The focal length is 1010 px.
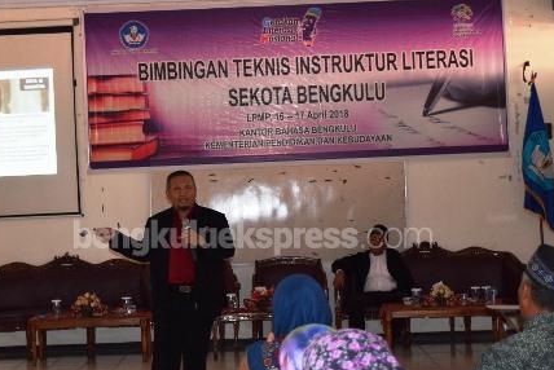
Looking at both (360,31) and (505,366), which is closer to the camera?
(505,366)

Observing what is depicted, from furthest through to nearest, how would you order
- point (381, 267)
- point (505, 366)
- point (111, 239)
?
point (381, 267) → point (111, 239) → point (505, 366)

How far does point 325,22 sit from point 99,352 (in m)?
4.04

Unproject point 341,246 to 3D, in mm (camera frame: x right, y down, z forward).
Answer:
(647, 621, 10182)

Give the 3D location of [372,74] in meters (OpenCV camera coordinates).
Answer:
(0.97, -1.13, 10.23)

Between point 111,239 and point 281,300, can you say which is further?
point 111,239

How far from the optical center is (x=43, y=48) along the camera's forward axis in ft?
33.2

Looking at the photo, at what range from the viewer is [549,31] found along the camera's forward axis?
10.3 meters

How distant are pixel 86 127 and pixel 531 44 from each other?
15.1 feet

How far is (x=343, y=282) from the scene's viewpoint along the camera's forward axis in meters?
9.55

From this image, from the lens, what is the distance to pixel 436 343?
32.6ft

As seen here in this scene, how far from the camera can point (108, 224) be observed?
1019 cm

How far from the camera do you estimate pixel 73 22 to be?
10139 millimetres

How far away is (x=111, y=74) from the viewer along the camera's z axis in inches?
399

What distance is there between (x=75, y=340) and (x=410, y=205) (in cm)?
367

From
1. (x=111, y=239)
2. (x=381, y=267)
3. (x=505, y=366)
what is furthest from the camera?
(x=381, y=267)

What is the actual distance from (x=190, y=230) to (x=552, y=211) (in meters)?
4.82

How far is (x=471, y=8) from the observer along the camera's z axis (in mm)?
10255

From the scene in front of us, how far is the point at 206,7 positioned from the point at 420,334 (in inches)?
155

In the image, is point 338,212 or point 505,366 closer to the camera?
point 505,366

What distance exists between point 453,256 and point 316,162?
167 centimetres

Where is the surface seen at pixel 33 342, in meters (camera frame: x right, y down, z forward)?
(-2.29, 1.47, 9.39)

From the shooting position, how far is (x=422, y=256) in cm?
1008
